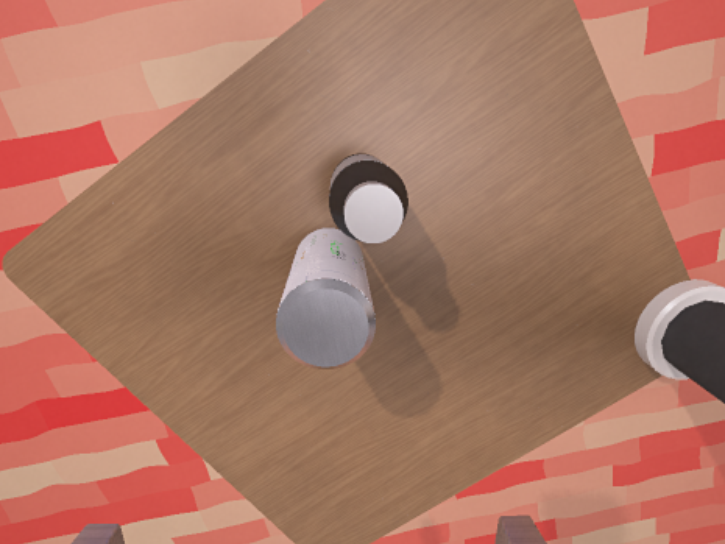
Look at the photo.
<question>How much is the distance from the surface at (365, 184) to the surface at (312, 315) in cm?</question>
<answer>7.2</answer>
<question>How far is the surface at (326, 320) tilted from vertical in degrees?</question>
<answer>90</answer>
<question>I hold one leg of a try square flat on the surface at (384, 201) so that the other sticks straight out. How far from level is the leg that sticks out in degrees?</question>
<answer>90</answer>
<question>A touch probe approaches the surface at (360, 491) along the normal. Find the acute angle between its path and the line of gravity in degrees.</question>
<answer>0</answer>
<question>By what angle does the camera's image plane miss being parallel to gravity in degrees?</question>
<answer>72</answer>
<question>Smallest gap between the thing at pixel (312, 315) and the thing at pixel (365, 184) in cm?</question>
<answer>1.3</answer>
